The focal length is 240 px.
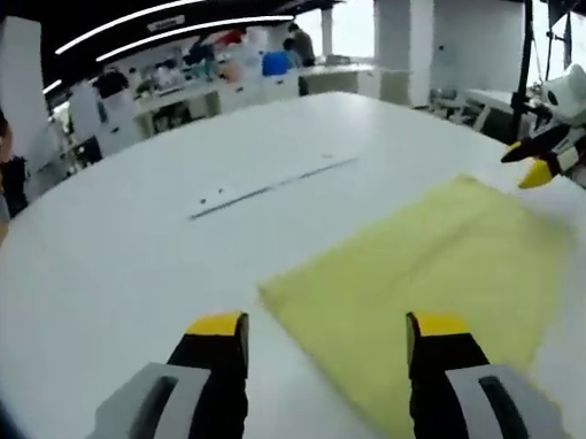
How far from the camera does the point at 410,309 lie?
0.179m

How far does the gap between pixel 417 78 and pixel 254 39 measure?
3911 millimetres

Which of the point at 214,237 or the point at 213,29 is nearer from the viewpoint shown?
the point at 214,237

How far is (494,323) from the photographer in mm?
147

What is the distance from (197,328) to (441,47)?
496.9 cm

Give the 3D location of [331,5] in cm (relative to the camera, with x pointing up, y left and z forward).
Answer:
(481.6, -65.5, 386.6)

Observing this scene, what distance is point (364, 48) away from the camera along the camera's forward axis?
3.807 metres

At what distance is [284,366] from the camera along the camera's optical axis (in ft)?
0.539

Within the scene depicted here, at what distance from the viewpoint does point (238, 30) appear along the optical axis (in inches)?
173.07

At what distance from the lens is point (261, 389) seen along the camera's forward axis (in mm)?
150

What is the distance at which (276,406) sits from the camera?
0.138m

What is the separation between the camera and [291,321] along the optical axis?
0.193 metres

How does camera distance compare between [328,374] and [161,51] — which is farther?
[161,51]

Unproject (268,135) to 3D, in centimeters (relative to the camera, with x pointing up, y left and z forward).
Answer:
(20.9, 6.5, 58.3)

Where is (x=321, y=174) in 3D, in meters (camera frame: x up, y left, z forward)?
(0.075, -0.046, 0.395)

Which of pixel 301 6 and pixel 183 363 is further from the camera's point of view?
pixel 301 6

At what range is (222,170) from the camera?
0.452 m

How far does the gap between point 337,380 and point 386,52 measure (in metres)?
4.577

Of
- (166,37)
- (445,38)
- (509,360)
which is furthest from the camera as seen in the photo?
(166,37)

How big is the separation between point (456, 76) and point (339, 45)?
258.4 centimetres

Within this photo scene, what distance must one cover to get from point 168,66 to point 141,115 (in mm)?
3756

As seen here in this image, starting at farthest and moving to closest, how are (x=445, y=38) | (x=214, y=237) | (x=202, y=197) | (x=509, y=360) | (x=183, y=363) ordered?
(x=445, y=38)
(x=202, y=197)
(x=214, y=237)
(x=509, y=360)
(x=183, y=363)

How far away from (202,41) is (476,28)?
18.346 ft
